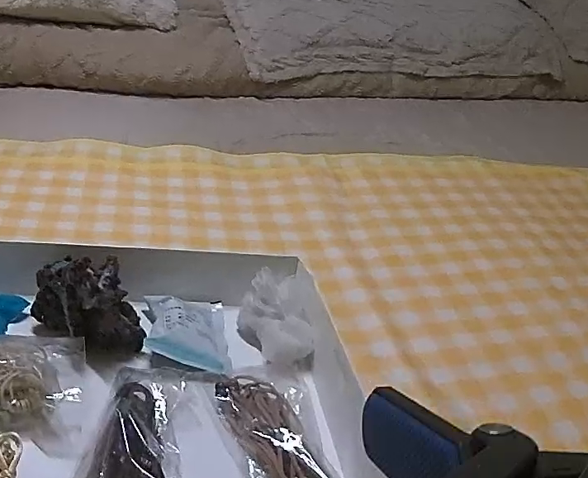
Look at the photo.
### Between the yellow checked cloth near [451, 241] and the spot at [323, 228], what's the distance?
14.2 cm.

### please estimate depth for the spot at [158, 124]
88.3 cm.

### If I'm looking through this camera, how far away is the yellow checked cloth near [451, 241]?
65.9 cm.

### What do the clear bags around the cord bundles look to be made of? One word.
Plastic

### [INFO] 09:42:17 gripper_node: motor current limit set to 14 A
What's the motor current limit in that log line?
14 A

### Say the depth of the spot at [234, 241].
62.0 cm.

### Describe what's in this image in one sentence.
A white open box holding bagged bundles of cord, a dark lumpy object, a small pale blue packet and a crumpled whitish translucent item sits on a yellow and white checked cloth, with part of a black and blue gripper at the lower right.

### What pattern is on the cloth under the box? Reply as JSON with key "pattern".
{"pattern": "checked"}

